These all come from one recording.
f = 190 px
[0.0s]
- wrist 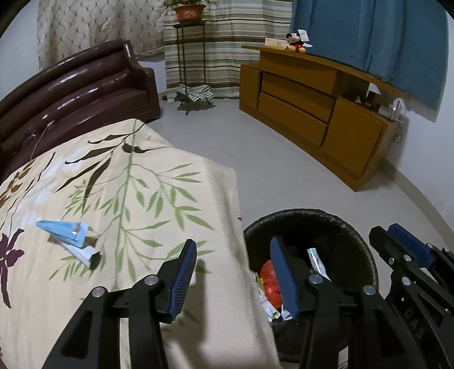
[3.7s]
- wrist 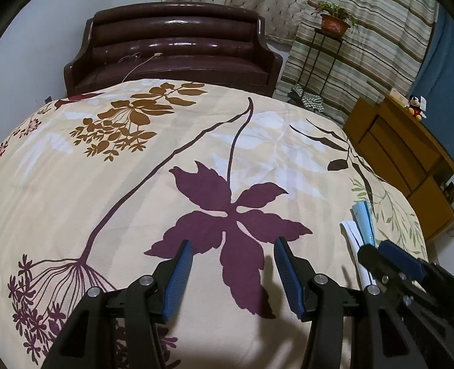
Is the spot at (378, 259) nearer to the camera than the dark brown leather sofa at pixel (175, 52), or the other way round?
spot at (378, 259)
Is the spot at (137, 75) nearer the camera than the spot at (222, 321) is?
no
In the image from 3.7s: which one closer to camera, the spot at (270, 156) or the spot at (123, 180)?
spot at (123, 180)
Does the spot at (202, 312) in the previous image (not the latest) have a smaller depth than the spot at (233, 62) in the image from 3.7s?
yes
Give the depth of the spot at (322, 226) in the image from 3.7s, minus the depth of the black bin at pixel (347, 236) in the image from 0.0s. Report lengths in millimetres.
-107
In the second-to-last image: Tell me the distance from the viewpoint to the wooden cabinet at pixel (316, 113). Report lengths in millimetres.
1046
